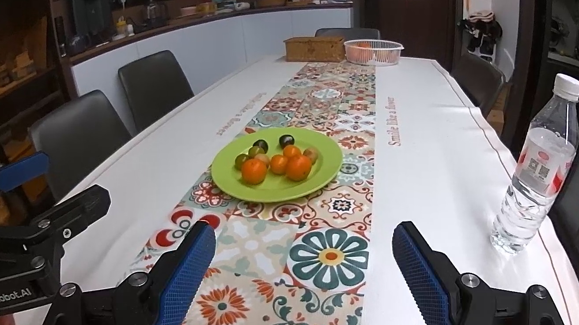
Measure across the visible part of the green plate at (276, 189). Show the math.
Real span: about 21.8 cm
Edges: (211, 167), (342, 162)
Span in pixels = sqrt((342 - 211)^2 + (167 - 162)^2) = 131 px
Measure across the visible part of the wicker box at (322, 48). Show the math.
Real span: about 26.1 cm
Edges: (285, 48), (344, 48)
Span in pixels = 344 - 285 = 59 px
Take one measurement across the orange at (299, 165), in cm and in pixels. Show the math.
Real span: about 4.0 cm
Edges: (294, 180), (303, 155)
Span in pixels = sqrt((303 - 294)^2 + (180 - 155)^2) = 27 px
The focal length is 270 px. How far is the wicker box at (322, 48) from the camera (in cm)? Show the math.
Distance from the camera = focal length * real span / span in pixels = 270 * 26.1 / 59 = 119.4 cm
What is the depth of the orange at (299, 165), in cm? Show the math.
Distance from the camera = focal length * real span / span in pixels = 270 * 4.0 / 27 = 40.0 cm
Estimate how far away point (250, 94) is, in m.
0.824
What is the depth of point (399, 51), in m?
1.052
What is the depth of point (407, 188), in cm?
39.4
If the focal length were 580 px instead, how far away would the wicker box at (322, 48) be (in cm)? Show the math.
Distance from the camera = focal length * real span / span in pixels = 580 * 26.1 / 59 = 256.6 cm
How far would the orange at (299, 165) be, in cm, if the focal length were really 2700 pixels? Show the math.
Distance from the camera = focal length * real span / span in pixels = 2700 * 4.0 / 27 = 400.0 cm
